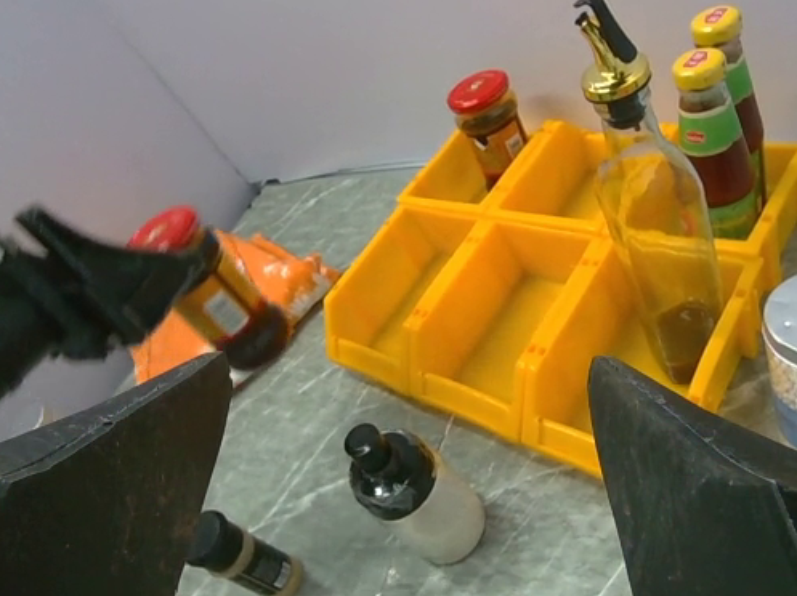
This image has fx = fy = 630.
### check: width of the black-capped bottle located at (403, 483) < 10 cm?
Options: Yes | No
Yes

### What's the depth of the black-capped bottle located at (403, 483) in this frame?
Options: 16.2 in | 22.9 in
16.2 in

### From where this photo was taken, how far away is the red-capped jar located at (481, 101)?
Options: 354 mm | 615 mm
615 mm

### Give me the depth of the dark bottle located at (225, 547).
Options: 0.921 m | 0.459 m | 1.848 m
0.459 m

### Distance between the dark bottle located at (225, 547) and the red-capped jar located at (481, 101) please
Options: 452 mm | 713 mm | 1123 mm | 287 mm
452 mm

